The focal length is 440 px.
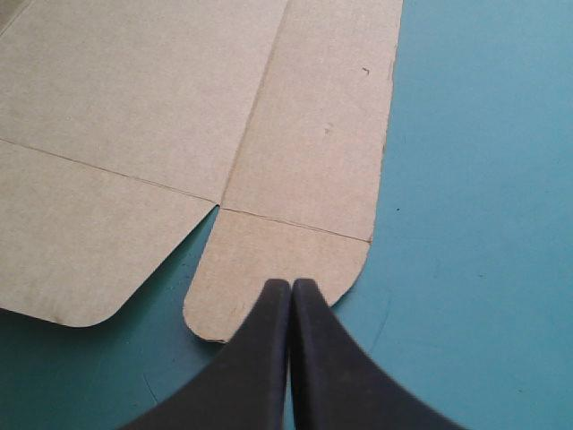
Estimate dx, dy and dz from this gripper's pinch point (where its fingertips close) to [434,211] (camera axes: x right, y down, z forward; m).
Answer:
(0.089, -0.021, 0.148)

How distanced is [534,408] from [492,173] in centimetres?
13.8

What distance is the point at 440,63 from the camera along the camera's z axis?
0.34 meters

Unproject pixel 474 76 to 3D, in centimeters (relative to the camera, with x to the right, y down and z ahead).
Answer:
(14.1, -8.7, 33.1)

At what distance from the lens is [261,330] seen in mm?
90

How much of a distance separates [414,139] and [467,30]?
4.86 inches

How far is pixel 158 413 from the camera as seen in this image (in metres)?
0.06

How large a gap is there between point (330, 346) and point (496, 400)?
0.571 ft

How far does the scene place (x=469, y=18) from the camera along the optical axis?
36.3cm

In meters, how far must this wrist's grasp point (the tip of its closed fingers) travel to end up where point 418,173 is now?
0.19

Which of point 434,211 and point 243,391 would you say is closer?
point 243,391

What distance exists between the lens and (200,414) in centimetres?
6.1

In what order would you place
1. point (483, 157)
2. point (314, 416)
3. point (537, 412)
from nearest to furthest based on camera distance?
point (314, 416)
point (537, 412)
point (483, 157)

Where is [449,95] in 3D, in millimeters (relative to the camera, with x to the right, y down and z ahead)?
(119, -71, 321)

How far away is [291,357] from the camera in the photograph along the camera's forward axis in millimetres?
103

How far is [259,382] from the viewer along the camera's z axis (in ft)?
0.23

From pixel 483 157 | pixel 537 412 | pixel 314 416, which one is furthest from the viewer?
pixel 483 157

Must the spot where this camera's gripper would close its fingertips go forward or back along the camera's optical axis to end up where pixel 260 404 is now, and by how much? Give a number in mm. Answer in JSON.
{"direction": "back", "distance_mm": 58}

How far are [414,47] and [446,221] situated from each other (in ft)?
0.49

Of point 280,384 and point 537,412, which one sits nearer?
point 280,384

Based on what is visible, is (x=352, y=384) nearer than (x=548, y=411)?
Yes

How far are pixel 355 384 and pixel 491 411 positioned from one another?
0.18m

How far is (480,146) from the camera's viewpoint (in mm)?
299

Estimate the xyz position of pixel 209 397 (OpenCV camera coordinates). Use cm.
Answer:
(-1.1, 3.0, 6.7)

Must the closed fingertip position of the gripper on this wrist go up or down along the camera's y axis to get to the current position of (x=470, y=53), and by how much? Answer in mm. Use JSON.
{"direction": "up", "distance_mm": 141}

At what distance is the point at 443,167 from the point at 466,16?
0.15 m

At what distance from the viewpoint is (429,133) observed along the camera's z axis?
0.995 feet
